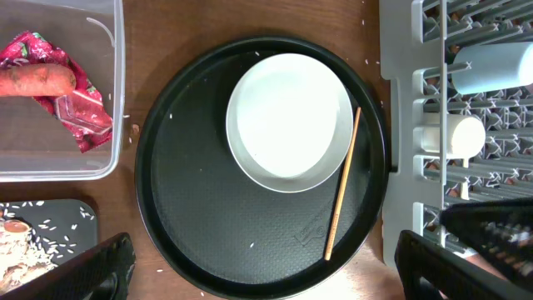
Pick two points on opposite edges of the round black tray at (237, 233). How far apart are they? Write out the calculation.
Actual size ~ 36.0 cm
Edges: (136, 167), (388, 167)
Size in the image = 388 - 136 = 252 px
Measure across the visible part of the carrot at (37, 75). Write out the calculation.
Actual size ~ 3.0 cm
Edges: (37, 64), (38, 95)
Size in the image = sqrt((38 - 37)**2 + (95 - 64)**2) = 31 px
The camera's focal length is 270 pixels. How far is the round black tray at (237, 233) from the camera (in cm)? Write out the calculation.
Depth = focal length * actual size / size in the image = 270 * 36.0 / 252 = 38.6 cm
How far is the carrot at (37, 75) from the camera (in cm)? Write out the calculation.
Depth = focal length * actual size / size in the image = 270 * 3.0 / 31 = 26.1 cm
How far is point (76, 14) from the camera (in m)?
0.292
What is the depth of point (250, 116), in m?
0.361
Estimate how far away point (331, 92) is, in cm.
39.2
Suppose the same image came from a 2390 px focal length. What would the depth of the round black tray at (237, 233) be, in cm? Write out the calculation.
Depth = focal length * actual size / size in the image = 2390 * 36.0 / 252 = 341.4 cm
